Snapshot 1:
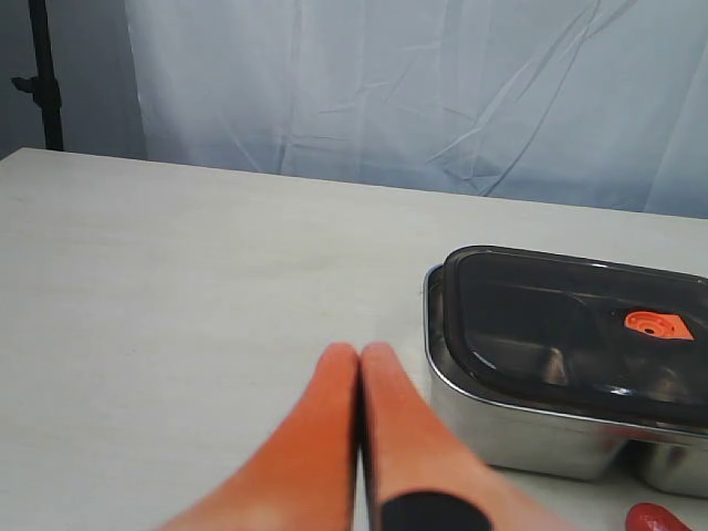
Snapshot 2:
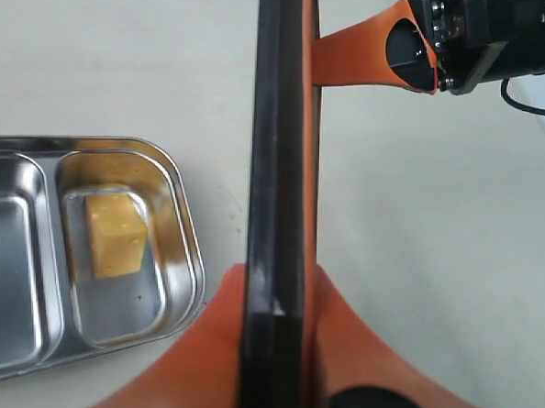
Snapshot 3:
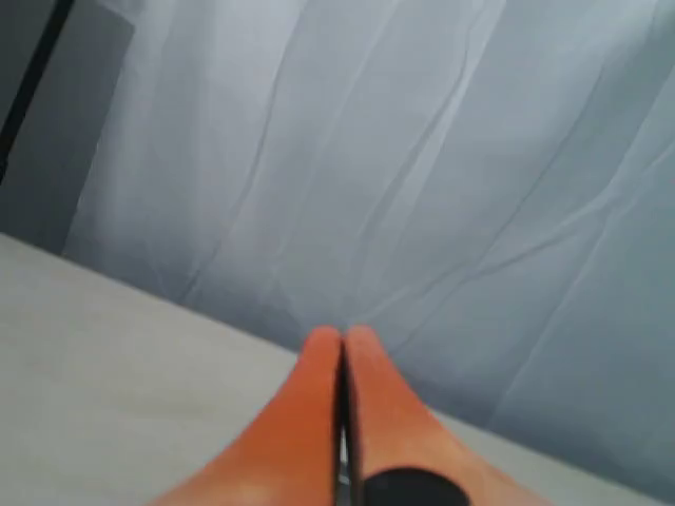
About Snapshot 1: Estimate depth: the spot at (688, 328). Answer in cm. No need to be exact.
Roughly 36 cm from the viewpoint.
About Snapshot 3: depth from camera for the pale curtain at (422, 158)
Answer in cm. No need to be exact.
It's 70 cm away.
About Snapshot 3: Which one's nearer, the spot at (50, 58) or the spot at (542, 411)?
the spot at (50, 58)
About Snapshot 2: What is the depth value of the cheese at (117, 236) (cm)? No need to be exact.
The camera is 32 cm from the cheese at (117, 236).
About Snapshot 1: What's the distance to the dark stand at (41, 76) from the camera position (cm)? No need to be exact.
I'd estimate 70 cm.
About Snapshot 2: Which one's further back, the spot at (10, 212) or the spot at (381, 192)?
The spot at (381, 192) is the more distant one.
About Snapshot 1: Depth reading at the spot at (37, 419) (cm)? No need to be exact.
The spot at (37, 419) sits about 33 cm away.
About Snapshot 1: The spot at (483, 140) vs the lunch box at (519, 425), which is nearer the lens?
The nearer one is the lunch box at (519, 425).
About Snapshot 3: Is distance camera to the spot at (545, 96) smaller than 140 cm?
yes
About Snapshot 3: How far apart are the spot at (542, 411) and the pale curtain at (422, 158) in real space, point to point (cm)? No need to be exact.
The distance is about 44 cm.
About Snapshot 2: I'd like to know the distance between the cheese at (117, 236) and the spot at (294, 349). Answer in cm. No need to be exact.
Around 27 cm.
